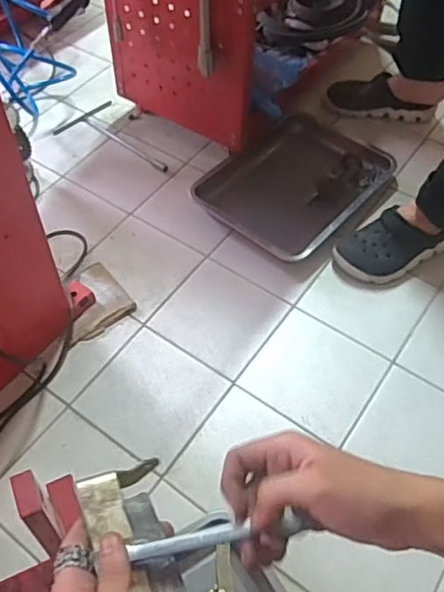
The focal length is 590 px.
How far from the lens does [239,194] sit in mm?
1312

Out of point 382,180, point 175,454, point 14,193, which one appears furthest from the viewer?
point 382,180

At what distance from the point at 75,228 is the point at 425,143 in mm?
898

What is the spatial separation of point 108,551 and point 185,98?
44.67 inches

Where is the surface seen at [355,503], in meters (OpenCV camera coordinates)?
(0.079, 0.125, 0.366)

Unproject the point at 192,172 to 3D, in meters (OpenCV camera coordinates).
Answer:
(-0.073, -0.292, 1.378)

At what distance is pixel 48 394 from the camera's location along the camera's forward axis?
1020 mm

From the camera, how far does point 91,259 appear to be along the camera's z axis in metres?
1.23

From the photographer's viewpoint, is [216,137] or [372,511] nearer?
[372,511]

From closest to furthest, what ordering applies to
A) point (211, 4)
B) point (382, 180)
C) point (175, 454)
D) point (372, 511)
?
point (372, 511) → point (175, 454) → point (211, 4) → point (382, 180)

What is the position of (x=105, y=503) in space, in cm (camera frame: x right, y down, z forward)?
(-8.3, 14.6, 41.7)

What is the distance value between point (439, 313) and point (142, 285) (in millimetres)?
576

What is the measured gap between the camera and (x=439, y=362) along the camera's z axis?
1088 mm

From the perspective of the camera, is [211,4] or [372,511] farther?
[211,4]

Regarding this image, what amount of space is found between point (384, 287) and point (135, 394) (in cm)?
53.5

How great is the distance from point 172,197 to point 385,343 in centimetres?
55.4

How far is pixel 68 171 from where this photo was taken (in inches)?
55.11

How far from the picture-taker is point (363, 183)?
4.471 feet

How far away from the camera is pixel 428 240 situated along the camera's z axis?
1197 mm

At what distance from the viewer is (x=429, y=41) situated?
1369mm

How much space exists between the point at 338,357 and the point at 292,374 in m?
0.09

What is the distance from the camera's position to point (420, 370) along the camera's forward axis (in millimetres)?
1076

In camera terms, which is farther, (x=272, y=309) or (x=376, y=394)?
(x=272, y=309)
